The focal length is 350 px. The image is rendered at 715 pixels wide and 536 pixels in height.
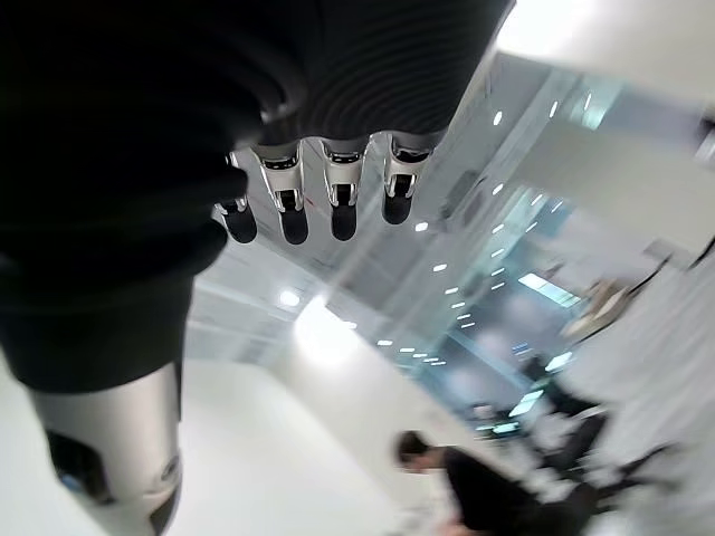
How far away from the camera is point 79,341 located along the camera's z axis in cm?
5.1

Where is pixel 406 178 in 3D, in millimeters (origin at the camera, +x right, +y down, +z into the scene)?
(26, -43, 141)

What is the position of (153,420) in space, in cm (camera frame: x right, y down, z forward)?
(-3.4, 2.5, 6.4)

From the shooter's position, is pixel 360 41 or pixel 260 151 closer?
pixel 360 41

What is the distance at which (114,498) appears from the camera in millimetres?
63

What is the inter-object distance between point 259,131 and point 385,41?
2.3 cm

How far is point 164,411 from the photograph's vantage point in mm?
66

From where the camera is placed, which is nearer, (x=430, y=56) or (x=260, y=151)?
(x=430, y=56)

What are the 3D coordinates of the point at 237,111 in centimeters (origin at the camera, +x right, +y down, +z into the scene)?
(-1.4, -2.4, 5.0)

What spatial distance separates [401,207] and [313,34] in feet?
0.415

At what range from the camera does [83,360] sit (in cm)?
5.2

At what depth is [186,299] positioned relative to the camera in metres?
0.061

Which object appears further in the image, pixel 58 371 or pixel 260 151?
pixel 260 151

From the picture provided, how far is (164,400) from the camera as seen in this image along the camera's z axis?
65 mm

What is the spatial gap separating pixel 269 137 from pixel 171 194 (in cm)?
3.3

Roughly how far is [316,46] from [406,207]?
0.125 meters

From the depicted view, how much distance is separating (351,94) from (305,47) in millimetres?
14

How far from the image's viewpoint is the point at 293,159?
13.8 cm

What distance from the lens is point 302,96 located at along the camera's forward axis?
0.054m

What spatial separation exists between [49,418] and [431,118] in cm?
8.6

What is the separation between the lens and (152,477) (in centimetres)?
6.6
